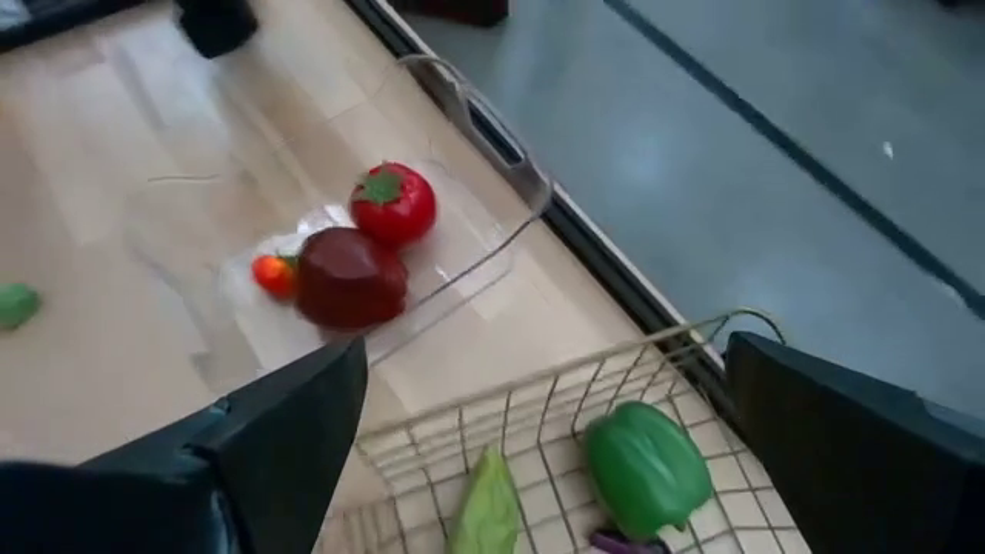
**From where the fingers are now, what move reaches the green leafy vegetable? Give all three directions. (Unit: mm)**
To get to the green leafy vegetable: 11 millimetres to the left, 191 millimetres down and 147 millimetres forward.

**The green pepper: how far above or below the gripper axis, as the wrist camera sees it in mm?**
168 millimetres down in the tool frame.

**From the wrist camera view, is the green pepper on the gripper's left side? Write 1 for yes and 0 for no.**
0

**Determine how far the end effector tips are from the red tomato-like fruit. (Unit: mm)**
Looks like 293 millimetres.

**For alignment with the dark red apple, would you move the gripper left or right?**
Left for the dark red apple.

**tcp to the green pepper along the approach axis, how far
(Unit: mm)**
159 millimetres or so.

